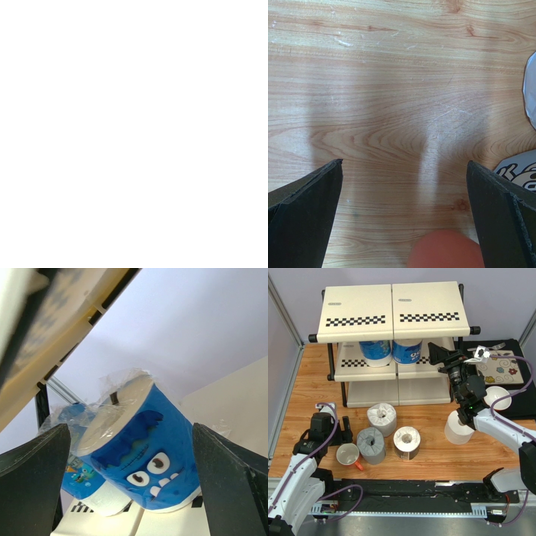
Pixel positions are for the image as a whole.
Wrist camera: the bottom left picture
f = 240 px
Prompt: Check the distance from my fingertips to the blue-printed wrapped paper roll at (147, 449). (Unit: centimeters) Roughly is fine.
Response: 7 cm

